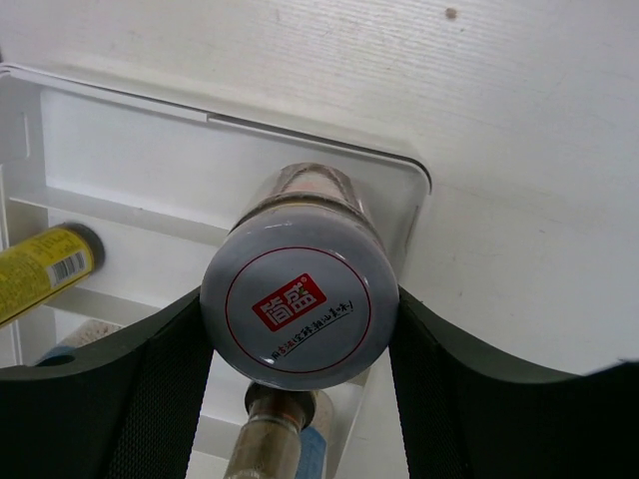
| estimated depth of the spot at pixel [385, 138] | 0.250 m. |
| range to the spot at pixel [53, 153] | 0.275 m. |
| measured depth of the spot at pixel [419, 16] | 0.225 m. |
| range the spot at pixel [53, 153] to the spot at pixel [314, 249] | 0.258 m. |
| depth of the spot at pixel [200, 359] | 0.120 m. |
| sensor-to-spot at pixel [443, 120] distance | 0.243 m. |
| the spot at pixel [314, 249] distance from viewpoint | 0.112 m. |
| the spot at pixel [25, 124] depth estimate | 0.257 m. |
